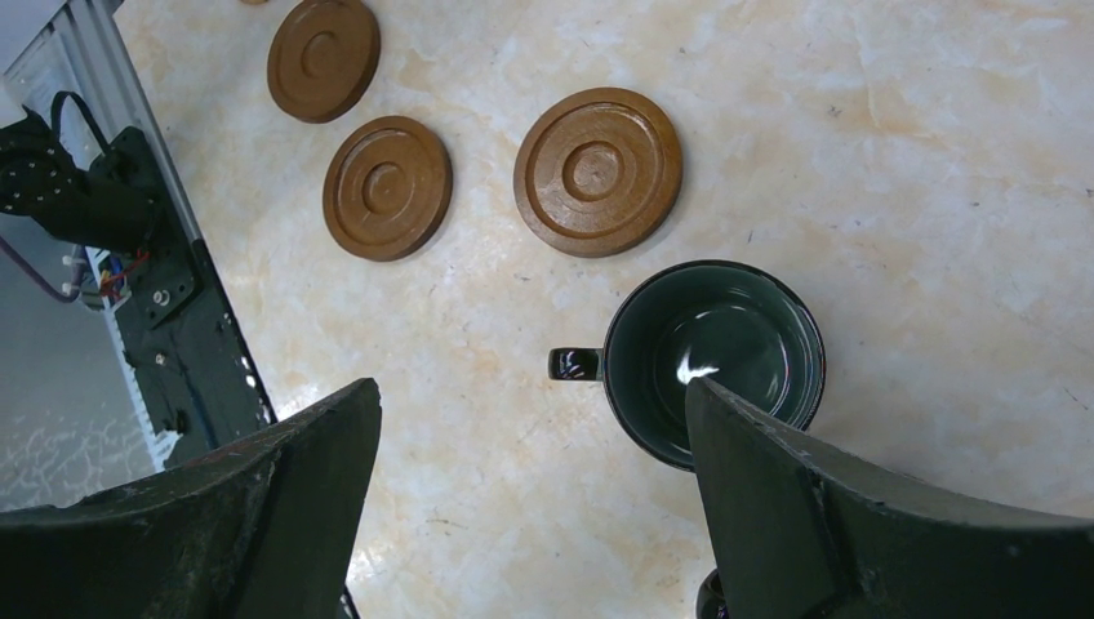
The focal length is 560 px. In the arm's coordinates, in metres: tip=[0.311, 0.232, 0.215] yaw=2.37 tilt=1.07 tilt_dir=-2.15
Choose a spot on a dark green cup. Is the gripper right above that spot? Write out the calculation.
Dark green cup: at (714, 361)
Spot straight below the gripper: (615, 396)
Gap right in the picture: about 0.039 m
Gap up in the picture: about 0.020 m
Picture right, in the arm's axes = (cos(yaw), sin(yaw)) = (cos(2.37), sin(2.37)) = (-0.717, 0.697)
Picture up, in the arm's axes = (-sin(yaw), cos(yaw)) = (-0.697, -0.717)
Move = gap right * picture right + gap up * picture up = 0.039 * (-0.717, 0.697) + 0.020 * (-0.697, -0.717) = (-0.042, 0.013) m
Goal = tip + move = (0.311, 0.232) + (-0.042, 0.013) = (0.269, 0.245) m
Length of the move = sqrt((-0.042)^2 + 0.013^2) = 0.044 m
Lined up (within 0.02 m)? 0.044 >= 0.02, so no
